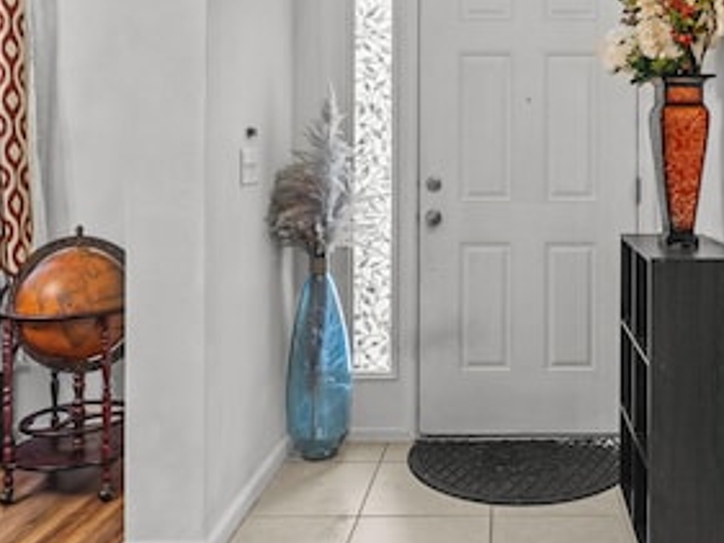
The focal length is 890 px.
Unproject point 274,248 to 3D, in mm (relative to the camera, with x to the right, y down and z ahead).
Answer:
(-329, -100, 3601)

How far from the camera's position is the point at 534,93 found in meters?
3.74

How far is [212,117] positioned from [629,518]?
1933 mm

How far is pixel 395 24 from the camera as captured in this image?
3.79 meters

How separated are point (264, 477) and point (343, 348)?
59 cm

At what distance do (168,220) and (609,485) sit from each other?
1883mm

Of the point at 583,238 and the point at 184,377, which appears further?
the point at 583,238

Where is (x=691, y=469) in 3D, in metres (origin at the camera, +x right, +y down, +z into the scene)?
(0.97, 0.58, 2.55)

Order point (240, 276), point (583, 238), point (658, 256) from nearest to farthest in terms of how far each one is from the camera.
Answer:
1. point (658, 256)
2. point (240, 276)
3. point (583, 238)

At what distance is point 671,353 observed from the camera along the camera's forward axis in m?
2.51

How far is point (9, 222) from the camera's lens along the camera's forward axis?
3940 mm

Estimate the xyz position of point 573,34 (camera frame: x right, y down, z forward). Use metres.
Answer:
(0.91, -1.03, 3.67)

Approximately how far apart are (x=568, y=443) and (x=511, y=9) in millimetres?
1899

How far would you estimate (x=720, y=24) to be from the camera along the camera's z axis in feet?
8.02

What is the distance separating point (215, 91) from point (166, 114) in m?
0.18

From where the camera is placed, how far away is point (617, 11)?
364cm

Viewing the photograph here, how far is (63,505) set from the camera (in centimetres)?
353

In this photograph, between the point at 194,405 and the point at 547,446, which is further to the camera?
the point at 547,446

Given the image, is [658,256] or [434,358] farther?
[434,358]

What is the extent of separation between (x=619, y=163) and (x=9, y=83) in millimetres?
2576

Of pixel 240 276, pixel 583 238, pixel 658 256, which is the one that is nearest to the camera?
pixel 658 256

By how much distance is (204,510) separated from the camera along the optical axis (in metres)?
2.91

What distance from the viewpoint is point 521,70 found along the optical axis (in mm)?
3738
